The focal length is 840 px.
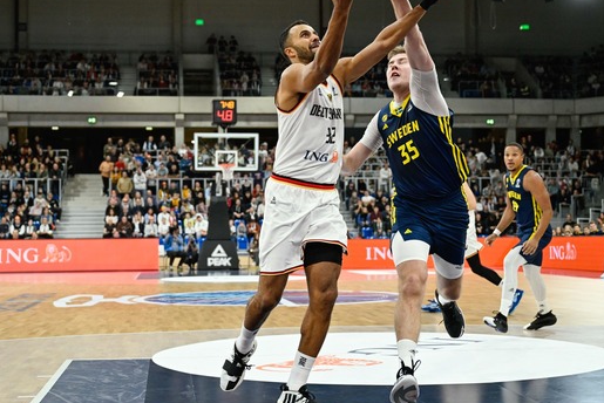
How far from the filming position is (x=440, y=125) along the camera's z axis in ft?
18.7

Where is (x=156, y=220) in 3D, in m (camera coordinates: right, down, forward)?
(-4.37, 0.58, 25.37)

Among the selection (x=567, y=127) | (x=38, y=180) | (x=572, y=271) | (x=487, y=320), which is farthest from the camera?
(x=567, y=127)

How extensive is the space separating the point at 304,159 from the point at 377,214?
21.3 m

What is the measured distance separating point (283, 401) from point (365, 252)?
1898 centimetres

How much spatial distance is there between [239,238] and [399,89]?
20.0m

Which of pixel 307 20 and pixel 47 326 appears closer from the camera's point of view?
pixel 47 326

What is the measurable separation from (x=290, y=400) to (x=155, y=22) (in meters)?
33.9

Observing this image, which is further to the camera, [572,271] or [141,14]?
[141,14]

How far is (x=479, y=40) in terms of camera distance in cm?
3792

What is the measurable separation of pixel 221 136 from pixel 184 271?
3.61 meters

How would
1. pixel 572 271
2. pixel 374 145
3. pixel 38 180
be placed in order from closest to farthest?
pixel 374 145, pixel 572 271, pixel 38 180

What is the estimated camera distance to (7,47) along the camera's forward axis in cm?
3593

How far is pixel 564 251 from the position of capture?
23.3 meters

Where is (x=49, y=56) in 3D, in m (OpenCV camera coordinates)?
(-10.49, -6.03, 35.09)

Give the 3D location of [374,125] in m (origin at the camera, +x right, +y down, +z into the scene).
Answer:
(0.53, -0.55, 6.07)

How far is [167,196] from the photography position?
90.2ft

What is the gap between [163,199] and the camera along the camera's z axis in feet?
89.2

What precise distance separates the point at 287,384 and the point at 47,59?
32.7 m

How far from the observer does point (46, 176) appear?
95.0ft

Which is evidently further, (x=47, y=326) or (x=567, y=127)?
(x=567, y=127)

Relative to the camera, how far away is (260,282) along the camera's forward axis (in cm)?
509

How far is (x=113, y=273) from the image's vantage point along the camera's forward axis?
21.4m
